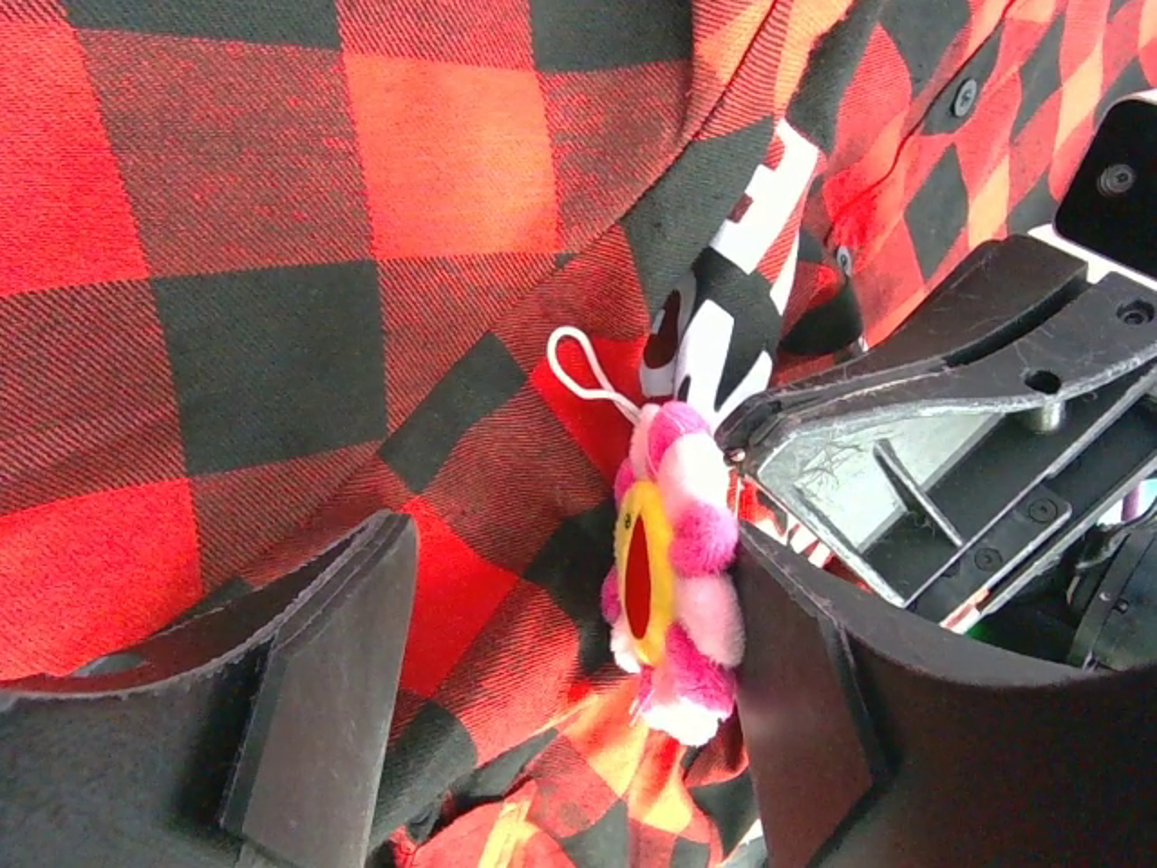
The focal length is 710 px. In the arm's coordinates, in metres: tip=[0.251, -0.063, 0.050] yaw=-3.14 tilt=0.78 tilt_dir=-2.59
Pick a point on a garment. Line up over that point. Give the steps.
Garment: pixel (302, 230)
Going straight down, the gripper lands at: (564, 524)
Error right in the picture ≈ -0.031 m
Error up in the picture ≈ 0.059 m
Picture right, in the arm's axes = (cos(yaw), sin(yaw)) = (cos(-3.14), sin(-3.14)) = (-1.000, -0.002)
Picture up, in the arm's axes = (-sin(yaw), cos(yaw)) = (0.002, -1.000)
Move = error right × picture right + error up × picture up = -0.031 × (-1.000, -0.002) + 0.059 × (0.002, -1.000) = (0.031, -0.059) m
Goal = tip + move = (0.251, -0.063) + (0.031, -0.059) = (0.282, -0.122) m
Distance to move = √(0.031² + (-0.059)²) = 0.067 m
Lined up already (within 0.02 m)? 0.067 ≥ 0.02, so no
